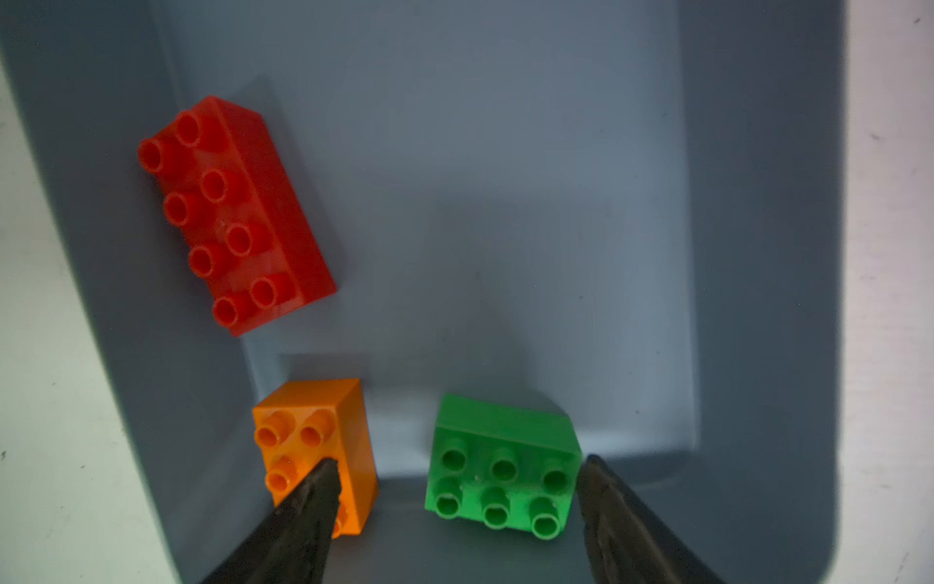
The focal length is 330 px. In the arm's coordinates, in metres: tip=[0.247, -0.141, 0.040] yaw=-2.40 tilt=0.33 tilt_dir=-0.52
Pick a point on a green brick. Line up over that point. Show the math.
Green brick: pixel (507, 455)
Going straight down, the gripper lands at: (465, 451)
Offset right in the image ≈ 0.013 m
Offset up in the image ≈ 0.000 m
Image right, in the arm's axes = (cos(yaw), sin(yaw)) = (cos(-2.40), sin(-2.40)) = (-0.737, -0.675)
Image up, in the arm's axes = (-sin(yaw), cos(yaw)) = (0.675, -0.737)
Move = offset right × image right + offset up × image up = 0.013 × (-0.737, -0.675) + 0.000 × (0.675, -0.737) = (-0.010, -0.009) m
New position = tip + move = (0.247, -0.141) + (-0.010, -0.009) = (0.237, -0.150) m
Distance to move = √((-0.010)² + (-0.009)²) = 0.013 m
Already lined up (within 0.02 m)? 0.013 < 0.02, so yes
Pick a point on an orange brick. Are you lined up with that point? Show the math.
Orange brick: pixel (309, 420)
Going straight down, the gripper lands at: (465, 451)
Offset right in the image ≈ -0.052 m
Offset up in the image ≈ 0.007 m
Image right, in the arm's axes = (cos(yaw), sin(yaw)) = (cos(-2.40), sin(-2.40)) = (-0.737, -0.675)
Image up, in the arm's axes = (-sin(yaw), cos(yaw)) = (0.675, -0.737)
Move = offset right × image right + offset up × image up = -0.052 × (-0.737, -0.675) + 0.007 × (0.675, -0.737) = (0.043, 0.030) m
New position = tip + move = (0.247, -0.141) + (0.043, 0.030) = (0.290, -0.111) m
Distance to move = √(0.043² + 0.030²) = 0.052 m
Lined up (within 0.02 m)? 0.052 ≥ 0.02, so no
